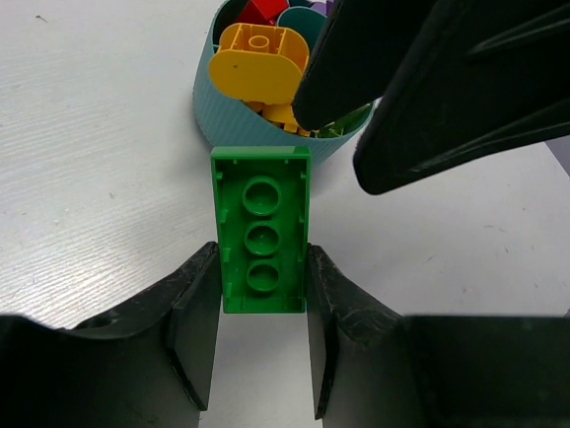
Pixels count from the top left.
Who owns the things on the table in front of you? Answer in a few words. Can't tell from the photo.
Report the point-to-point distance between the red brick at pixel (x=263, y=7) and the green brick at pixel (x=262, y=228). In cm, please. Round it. ~22 centimeters
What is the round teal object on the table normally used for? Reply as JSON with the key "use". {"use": "holding things"}
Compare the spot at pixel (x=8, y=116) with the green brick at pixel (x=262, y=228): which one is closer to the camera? The green brick at pixel (x=262, y=228)
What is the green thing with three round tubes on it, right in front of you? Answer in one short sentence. It is a toy building brick, seen from its underside.
